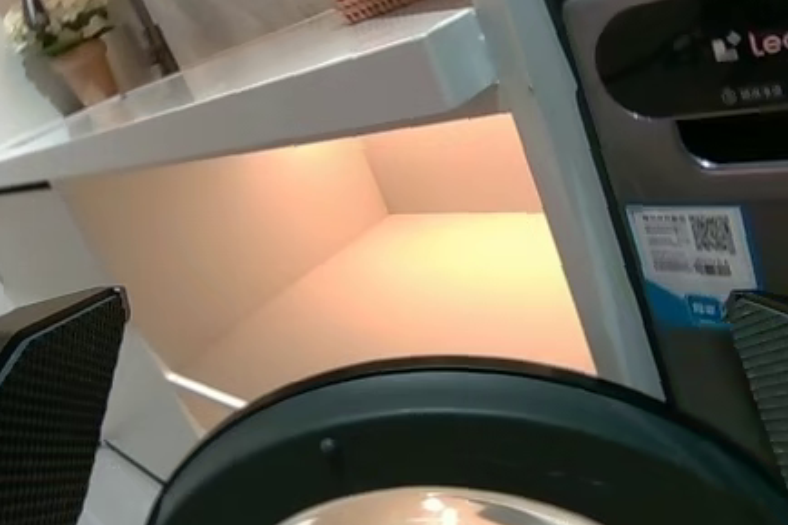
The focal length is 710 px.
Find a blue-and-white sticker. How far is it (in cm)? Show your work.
Position in the image: (692, 246)
Edges: (643, 274), (751, 249)
Span in pixels = √((751 - 643)² + (274 - 249)²) = 111 px
Physical span ≈ 5.5 cm
Distance = focal length · physical span / span in pixels = 710 · 5.5 / 111 = 35.2 cm
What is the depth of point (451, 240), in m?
1.029
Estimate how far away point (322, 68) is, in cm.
37.7
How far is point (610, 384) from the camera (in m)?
0.363
